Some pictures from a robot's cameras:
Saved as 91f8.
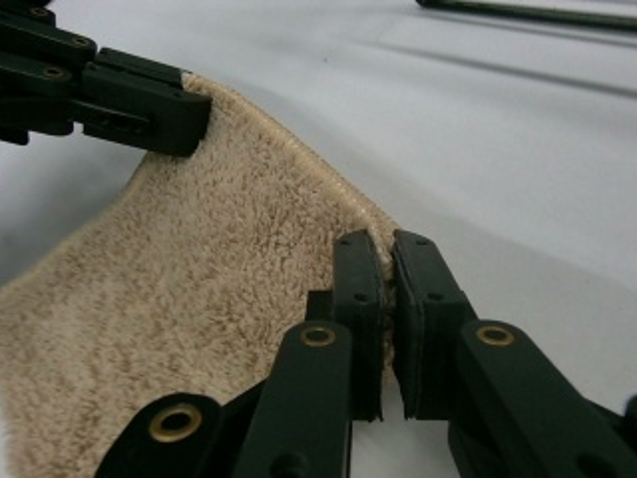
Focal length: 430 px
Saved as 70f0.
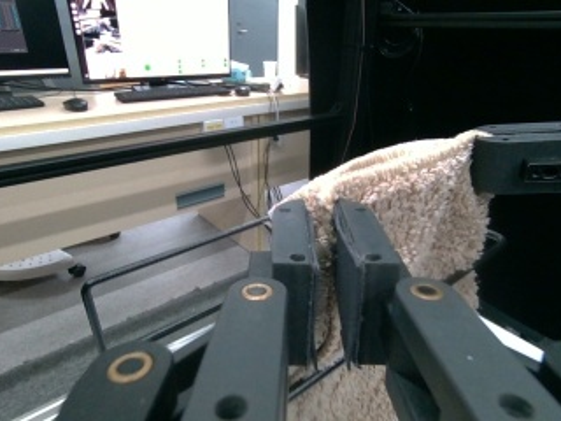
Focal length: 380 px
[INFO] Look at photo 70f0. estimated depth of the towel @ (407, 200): 127 millimetres
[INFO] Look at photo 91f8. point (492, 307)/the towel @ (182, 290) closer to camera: point (492, 307)
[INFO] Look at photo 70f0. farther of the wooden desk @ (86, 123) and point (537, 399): the wooden desk @ (86, 123)
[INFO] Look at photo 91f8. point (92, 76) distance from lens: 133 millimetres
